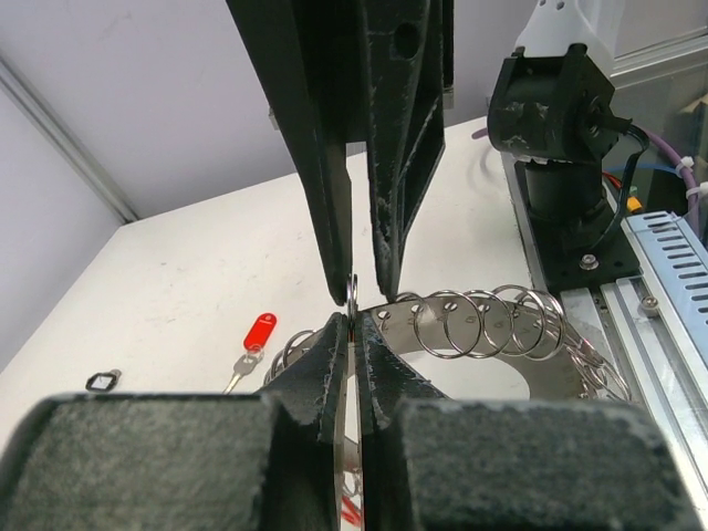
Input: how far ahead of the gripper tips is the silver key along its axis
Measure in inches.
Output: approx. 4.9 inches
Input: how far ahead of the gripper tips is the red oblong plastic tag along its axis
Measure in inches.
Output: approx. 5.8 inches
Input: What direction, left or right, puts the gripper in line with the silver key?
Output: left
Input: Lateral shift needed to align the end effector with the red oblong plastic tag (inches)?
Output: left 4.0 inches
